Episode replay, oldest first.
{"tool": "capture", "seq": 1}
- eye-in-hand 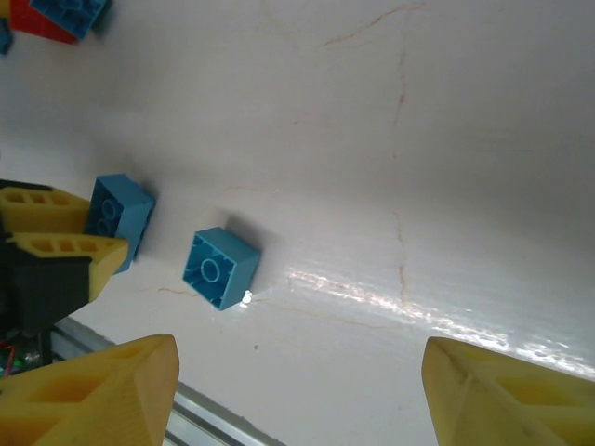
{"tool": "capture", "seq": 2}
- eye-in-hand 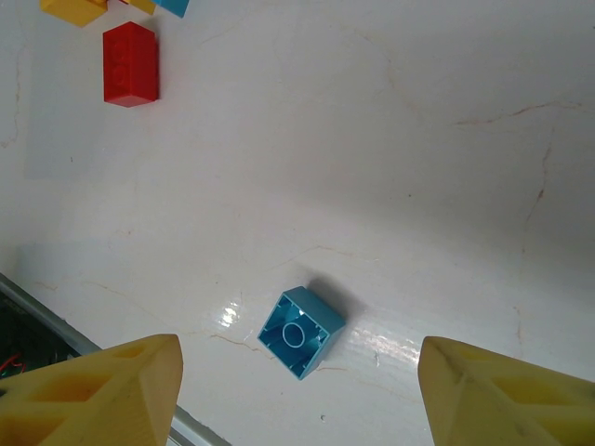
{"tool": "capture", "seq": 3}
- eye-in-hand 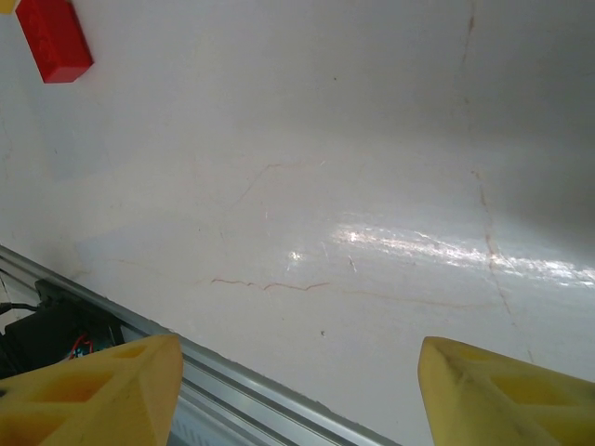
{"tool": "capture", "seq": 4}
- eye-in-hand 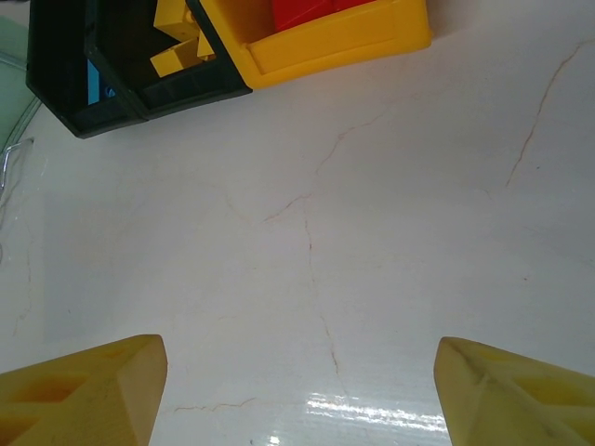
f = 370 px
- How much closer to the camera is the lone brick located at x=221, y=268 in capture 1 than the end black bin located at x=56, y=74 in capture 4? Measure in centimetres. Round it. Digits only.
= 17
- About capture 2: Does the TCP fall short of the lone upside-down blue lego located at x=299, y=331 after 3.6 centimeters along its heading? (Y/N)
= Y
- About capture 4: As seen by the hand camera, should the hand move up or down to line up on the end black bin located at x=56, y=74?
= up
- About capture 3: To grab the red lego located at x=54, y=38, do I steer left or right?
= left
